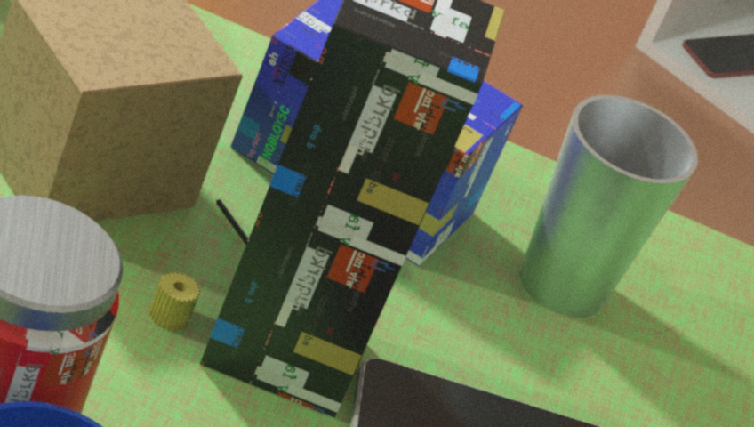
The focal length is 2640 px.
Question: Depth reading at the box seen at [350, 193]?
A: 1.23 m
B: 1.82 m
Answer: A: 1.23 m

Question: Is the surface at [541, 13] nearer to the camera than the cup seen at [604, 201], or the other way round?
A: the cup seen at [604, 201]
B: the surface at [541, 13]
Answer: A: the cup seen at [604, 201]

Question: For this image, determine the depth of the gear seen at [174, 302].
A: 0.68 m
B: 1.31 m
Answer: B: 1.31 m

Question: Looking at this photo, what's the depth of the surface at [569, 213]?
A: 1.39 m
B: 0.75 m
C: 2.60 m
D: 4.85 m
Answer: A: 1.39 m

